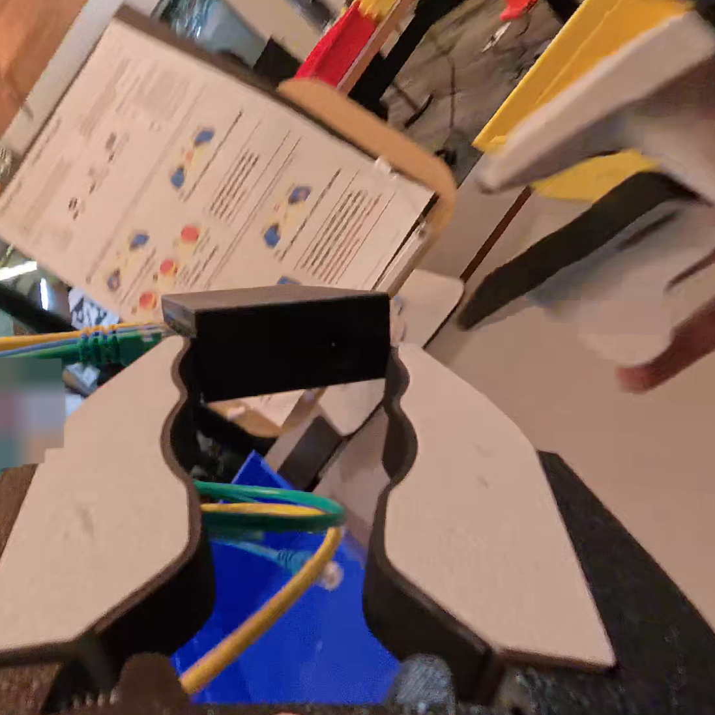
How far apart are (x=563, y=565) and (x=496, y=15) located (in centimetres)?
424.6

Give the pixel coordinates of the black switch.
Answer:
(284, 339)

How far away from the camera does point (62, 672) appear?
5.4 centimetres

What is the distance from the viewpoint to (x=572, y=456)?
0.394m

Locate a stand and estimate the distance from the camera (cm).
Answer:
(226, 197), 56.2 cm

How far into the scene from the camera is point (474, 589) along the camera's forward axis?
0.069m

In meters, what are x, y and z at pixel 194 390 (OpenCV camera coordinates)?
(-0.040, 0.008, 0.120)

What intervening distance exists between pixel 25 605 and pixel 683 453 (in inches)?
14.38

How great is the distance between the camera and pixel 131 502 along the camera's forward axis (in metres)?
0.075

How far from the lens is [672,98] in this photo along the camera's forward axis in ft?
0.453

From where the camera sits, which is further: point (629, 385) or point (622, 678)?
point (629, 385)

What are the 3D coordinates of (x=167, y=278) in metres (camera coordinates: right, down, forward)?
(-0.212, -0.084, 0.553)

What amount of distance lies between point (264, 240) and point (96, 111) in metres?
0.262

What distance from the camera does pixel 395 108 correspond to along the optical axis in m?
4.246

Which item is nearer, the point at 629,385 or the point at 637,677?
the point at 637,677

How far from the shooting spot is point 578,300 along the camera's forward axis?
0.219 metres

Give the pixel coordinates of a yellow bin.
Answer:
(565, 75)

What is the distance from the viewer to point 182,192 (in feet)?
1.855

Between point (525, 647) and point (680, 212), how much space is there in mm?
194
